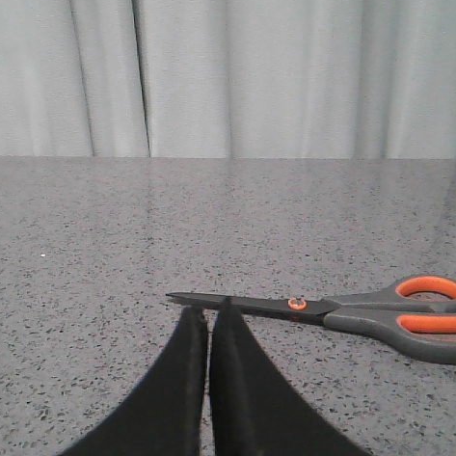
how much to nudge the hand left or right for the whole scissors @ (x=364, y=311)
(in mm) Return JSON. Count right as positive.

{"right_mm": 92}

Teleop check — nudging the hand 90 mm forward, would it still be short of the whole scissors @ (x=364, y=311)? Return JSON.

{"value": true}

